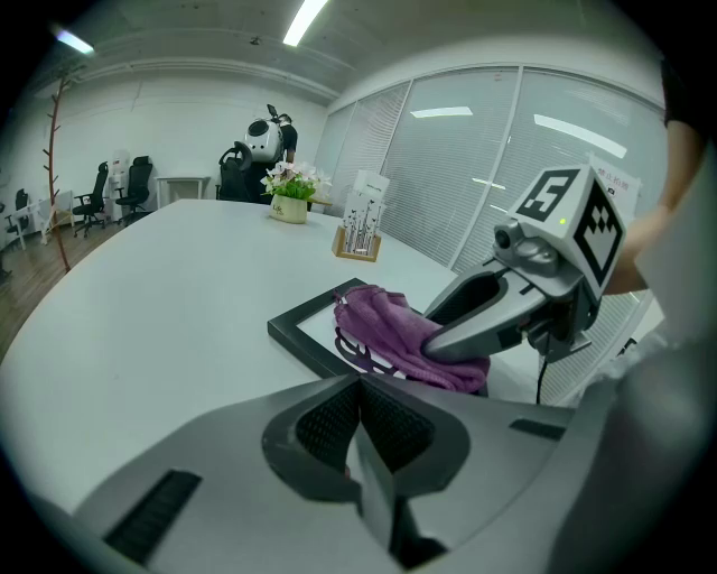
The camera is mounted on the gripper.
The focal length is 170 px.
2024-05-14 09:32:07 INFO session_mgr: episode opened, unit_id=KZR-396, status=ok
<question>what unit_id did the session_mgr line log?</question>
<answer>The logged unit_id is KZR-396.</answer>
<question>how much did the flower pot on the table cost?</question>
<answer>can't tell from the photo</answer>
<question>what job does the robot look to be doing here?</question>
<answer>wiping a framed picture or board</answer>
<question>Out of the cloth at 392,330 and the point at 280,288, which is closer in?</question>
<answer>the cloth at 392,330</answer>
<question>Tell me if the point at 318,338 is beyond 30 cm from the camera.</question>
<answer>no</answer>
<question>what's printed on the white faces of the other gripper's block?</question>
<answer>It has black-and-white square fiducial-style markers on its faces.</answer>
